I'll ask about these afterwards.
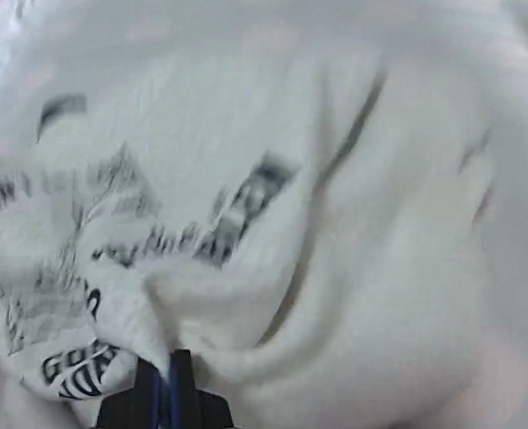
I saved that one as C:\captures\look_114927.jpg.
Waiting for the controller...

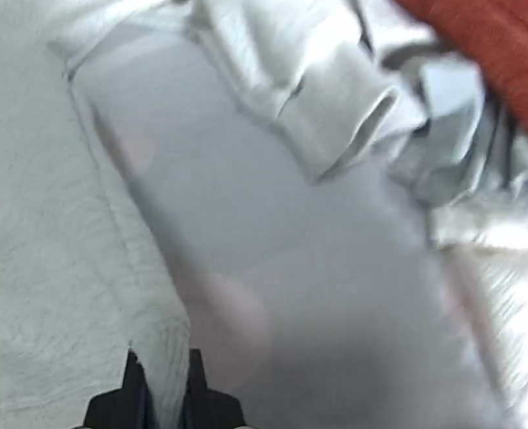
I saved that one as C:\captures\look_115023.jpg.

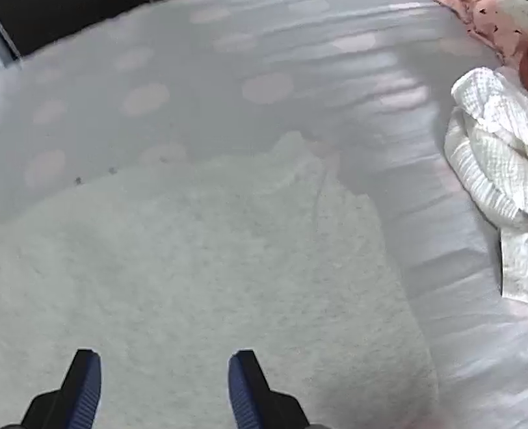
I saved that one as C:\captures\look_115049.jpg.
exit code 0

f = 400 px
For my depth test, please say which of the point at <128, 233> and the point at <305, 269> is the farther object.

The point at <128, 233>.

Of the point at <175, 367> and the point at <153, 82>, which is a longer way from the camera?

The point at <153, 82>.

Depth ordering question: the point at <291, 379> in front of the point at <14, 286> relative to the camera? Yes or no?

Yes.

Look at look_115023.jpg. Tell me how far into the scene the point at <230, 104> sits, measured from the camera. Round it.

0.33 m.

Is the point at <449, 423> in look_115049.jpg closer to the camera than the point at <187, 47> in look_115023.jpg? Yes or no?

Yes.

